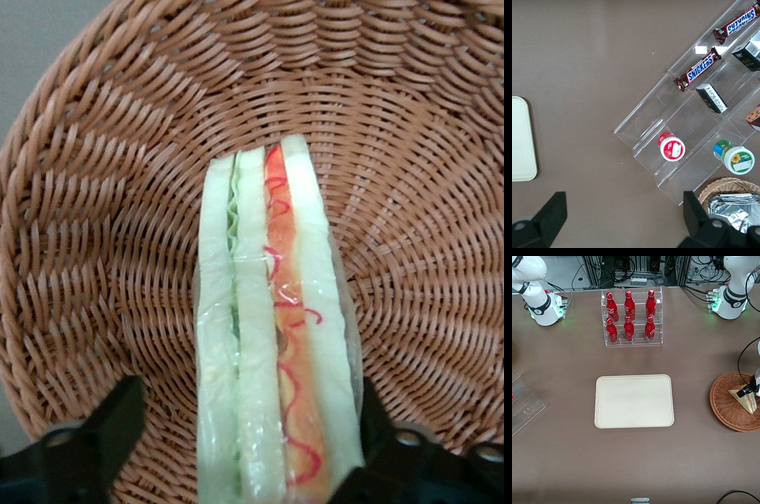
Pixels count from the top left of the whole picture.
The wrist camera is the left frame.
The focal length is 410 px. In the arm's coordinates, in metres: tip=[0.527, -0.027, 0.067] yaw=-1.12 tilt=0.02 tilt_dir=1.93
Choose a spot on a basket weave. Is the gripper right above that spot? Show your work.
Basket weave: pixel (466, 211)
Spot straight below the gripper: (249, 388)
Offset right in the image ≈ 0.104 m
Offset up in the image ≈ 0.066 m
Image right, in the arm's axes = (cos(yaw), sin(yaw)) = (cos(-1.12), sin(-1.12)) = (0.436, -0.900)
Image up, in the arm's axes = (-sin(yaw), cos(yaw)) = (0.900, 0.436)
Move = offset right * image right + offset up * image up = 0.104 * (0.436, -0.900) + 0.066 * (0.900, 0.436) = (0.105, -0.065) m
New position = tip + move = (0.527, -0.027) + (0.105, -0.065) = (0.632, -0.092) m
Distance to move = sqrt(0.105^2 + (-0.065)^2) = 0.123 m
Lined up (within 0.02 m)? 0.123 >= 0.02, so no
